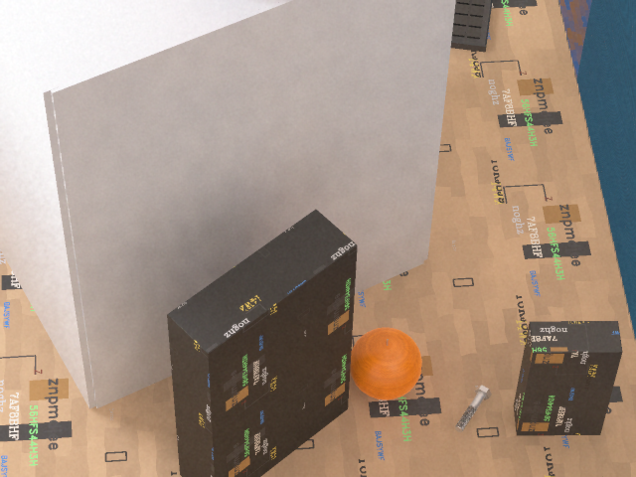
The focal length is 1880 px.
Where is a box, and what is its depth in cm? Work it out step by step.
Pixel: (566, 377)
Opposite edges: (519, 378), (615, 378)
Span in pixels = 615 - 519 = 96 px
True span ≈ 10.1 cm
Distance from the camera = focal length * true span / span in pixels = 1880 * 10.1 / 96 = 197.8 cm
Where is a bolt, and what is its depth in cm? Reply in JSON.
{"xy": [473, 406], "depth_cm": 202.8}
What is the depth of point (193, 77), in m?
1.70
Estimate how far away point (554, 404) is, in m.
1.97
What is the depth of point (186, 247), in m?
1.90
